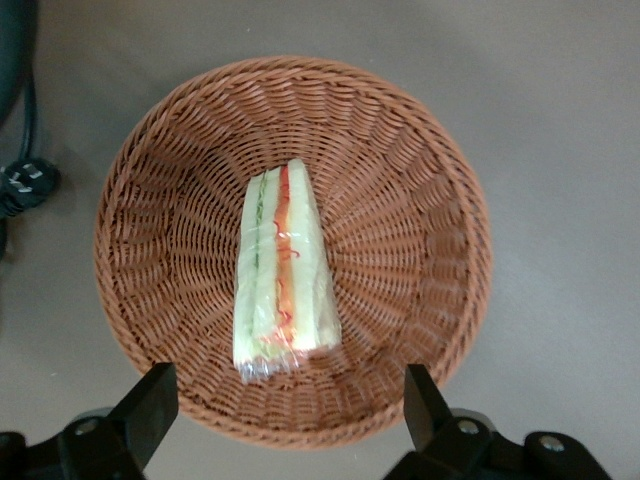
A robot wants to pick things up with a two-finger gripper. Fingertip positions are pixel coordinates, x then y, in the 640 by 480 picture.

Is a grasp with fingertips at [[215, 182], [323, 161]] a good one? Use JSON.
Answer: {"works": false, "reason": "slips"}

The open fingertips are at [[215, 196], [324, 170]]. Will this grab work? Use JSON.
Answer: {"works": false, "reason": "slips"}

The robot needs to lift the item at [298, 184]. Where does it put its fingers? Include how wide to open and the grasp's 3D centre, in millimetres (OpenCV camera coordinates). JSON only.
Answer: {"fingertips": [[215, 319], [344, 294]], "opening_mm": 82, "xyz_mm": [-27, 38, 239]}

